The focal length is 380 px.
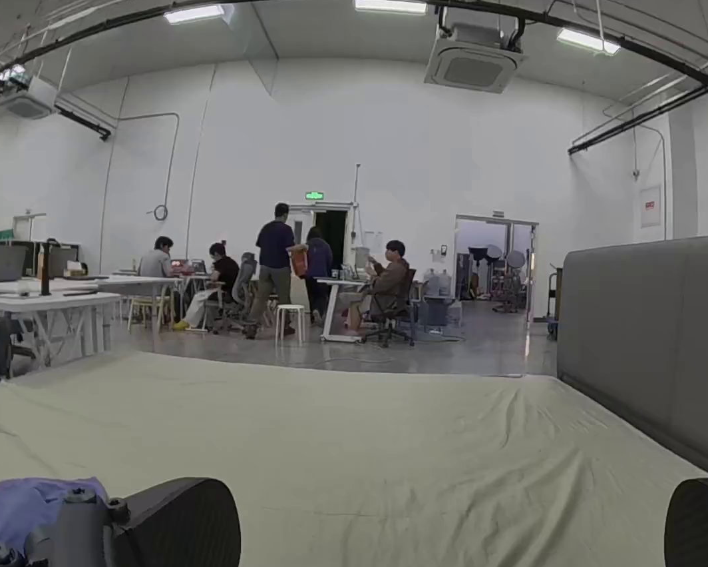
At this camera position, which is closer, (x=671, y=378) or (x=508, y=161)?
(x=671, y=378)

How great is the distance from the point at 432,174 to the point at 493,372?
4774 millimetres

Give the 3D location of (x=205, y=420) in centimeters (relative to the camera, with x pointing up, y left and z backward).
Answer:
(-33.8, 39.6, -90.0)

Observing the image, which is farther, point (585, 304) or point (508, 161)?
point (508, 161)

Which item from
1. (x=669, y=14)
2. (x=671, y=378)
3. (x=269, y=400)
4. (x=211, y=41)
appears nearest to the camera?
(x=671, y=378)

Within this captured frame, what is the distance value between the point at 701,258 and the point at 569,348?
71.1cm

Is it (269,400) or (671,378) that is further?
(269,400)

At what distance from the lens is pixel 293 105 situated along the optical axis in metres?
7.32

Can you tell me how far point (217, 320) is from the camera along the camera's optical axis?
499.8 cm

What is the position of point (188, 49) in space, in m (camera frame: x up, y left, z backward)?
(4.875, 3.830, -6.811)

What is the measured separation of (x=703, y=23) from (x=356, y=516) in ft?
23.76

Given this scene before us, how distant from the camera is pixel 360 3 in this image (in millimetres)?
5108

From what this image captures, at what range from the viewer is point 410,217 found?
7156 millimetres

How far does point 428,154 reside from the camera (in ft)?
23.30

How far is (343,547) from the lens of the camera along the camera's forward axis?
45.3 centimetres

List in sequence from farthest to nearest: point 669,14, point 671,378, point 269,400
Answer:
1. point 669,14
2. point 269,400
3. point 671,378

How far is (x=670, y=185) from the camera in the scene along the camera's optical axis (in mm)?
5422

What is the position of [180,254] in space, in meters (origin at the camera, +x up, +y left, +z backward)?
(0.613, 3.653, -7.522)

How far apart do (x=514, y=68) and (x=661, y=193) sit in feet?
16.03

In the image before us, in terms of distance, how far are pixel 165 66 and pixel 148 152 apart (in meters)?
2.06

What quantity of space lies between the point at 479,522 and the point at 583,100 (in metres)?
8.96

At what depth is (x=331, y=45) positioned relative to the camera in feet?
22.25

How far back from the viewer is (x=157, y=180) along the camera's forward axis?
756.6 centimetres
